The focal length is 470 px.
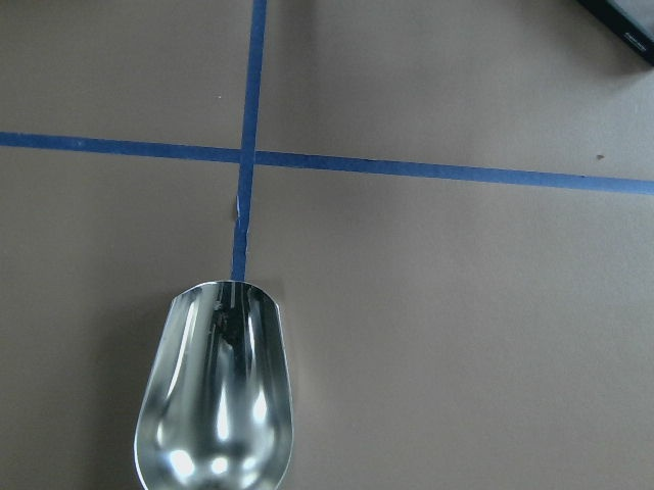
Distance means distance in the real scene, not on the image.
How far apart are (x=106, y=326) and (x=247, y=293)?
4.03 inches

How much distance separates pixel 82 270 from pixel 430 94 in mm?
281

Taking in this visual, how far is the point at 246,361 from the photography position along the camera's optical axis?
0.317 meters

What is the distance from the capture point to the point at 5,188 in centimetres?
33.3

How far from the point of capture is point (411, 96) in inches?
13.70

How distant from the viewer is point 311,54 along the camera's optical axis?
346 millimetres

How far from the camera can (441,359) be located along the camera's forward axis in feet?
1.121

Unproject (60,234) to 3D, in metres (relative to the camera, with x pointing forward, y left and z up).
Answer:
(0.334, 0.189, 0.007)

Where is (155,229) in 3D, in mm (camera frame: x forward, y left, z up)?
(337, 123, 10)

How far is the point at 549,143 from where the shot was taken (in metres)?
0.351

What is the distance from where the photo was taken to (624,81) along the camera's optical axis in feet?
1.166

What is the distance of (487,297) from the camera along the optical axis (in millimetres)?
345

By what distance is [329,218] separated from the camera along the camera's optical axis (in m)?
0.342

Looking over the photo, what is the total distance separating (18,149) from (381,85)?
264mm

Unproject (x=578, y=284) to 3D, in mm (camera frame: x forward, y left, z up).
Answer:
(348, -185, -30)

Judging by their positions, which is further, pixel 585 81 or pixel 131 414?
pixel 585 81

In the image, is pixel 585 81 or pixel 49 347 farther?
pixel 585 81

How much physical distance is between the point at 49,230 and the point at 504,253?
0.327 meters

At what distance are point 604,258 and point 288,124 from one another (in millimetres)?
254

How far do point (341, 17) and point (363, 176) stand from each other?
0.388 feet
